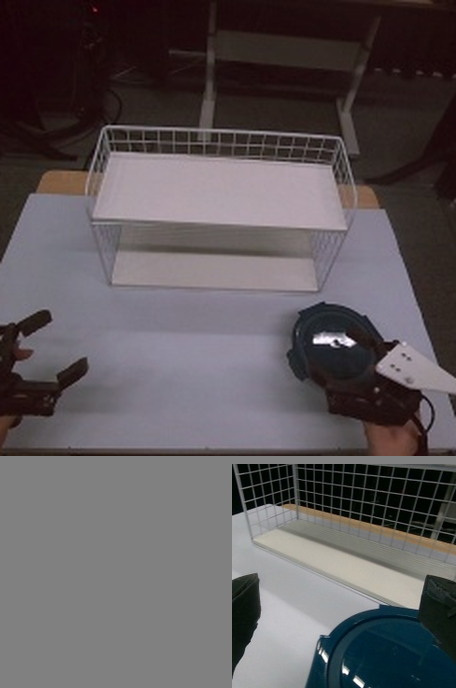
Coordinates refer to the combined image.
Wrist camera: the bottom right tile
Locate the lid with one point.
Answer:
(383, 651)

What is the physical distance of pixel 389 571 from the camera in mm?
364

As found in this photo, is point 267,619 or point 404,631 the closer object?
point 404,631

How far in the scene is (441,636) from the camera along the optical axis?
83 mm

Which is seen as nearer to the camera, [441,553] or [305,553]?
[305,553]

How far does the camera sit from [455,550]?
0.469m

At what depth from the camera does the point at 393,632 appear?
0.195 metres

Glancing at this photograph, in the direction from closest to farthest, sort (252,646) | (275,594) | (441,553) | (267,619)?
(252,646) < (267,619) < (275,594) < (441,553)

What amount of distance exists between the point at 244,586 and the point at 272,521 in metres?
0.537

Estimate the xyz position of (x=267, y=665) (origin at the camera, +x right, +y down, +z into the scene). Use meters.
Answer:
(-0.087, 0.101, 0.220)

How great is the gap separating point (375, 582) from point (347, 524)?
0.850ft

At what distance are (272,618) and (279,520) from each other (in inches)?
14.59

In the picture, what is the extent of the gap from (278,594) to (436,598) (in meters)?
0.274

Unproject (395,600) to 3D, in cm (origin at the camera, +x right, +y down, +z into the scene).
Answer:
(7.2, 3.6, 30.4)

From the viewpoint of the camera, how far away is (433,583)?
87mm

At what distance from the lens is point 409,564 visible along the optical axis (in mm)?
386

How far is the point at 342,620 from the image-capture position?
28.5 cm

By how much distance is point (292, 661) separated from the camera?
228mm
